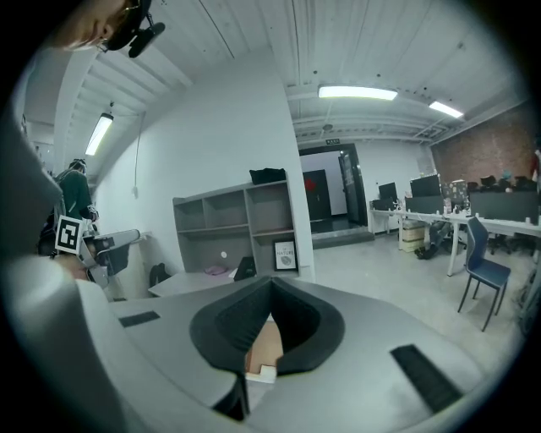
So how far is pixel x=374, y=264 from pixel x=356, y=183 (meters)? Number only.
2.34
So how far is pixel x=361, y=227 from pixel x=340, y=218 (meters)? Number only.
0.84
So how far is pixel x=308, y=241 from pixel x=336, y=267 (meters)? Number only.
1.67
Need depth of pixel x=374, y=264 from the camera. (Unit: meters) Number only.
1.71
Depth reading at pixel x=361, y=227 (meters)? Number only.
3.09
From where this photo was taken, how far away is pixel x=308, y=241 (meters)? Number only.
0.78
